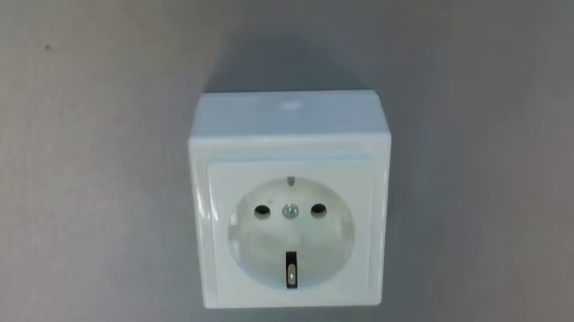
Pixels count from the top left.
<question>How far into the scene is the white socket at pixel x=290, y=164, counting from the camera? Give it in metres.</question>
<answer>0.183 m</answer>
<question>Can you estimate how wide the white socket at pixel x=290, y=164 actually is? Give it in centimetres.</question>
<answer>5.9 cm</answer>
